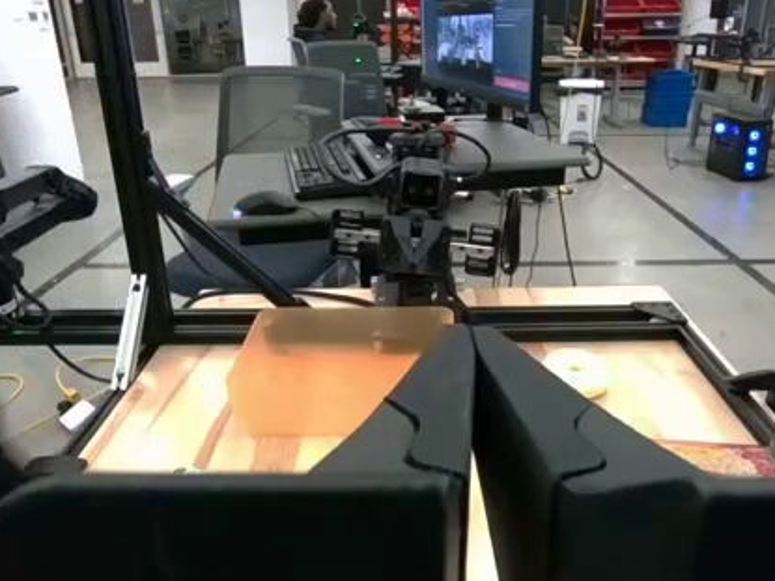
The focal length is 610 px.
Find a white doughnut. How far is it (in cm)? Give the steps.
Location: (576, 367)
Edge pixels: (557, 352), (606, 388)
Span in the image = √((606 - 557)² + (388 - 352)²) = 61 px
Actual span ≈ 7.6 cm
Depth = focal length × actual span / span in the image = 610 × 7.6 / 61 = 76.0 cm
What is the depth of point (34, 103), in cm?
377.0
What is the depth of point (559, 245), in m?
3.471
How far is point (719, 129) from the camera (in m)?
4.771
